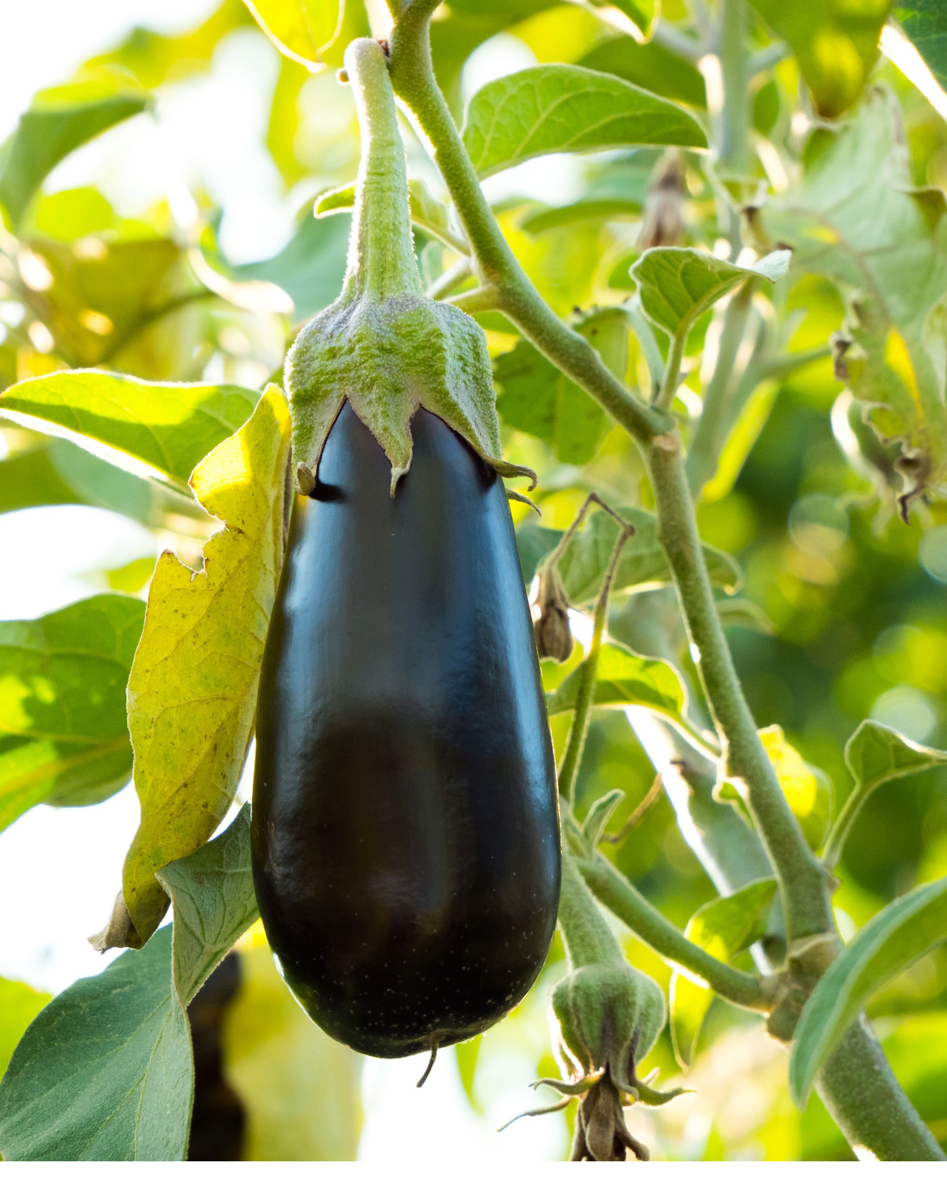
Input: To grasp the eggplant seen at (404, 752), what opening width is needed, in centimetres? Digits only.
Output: 7
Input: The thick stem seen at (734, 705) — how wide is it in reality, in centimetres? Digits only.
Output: 1
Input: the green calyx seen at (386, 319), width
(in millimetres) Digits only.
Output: 45
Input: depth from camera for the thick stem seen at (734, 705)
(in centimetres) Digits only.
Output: 63
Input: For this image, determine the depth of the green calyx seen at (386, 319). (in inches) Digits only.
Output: 20
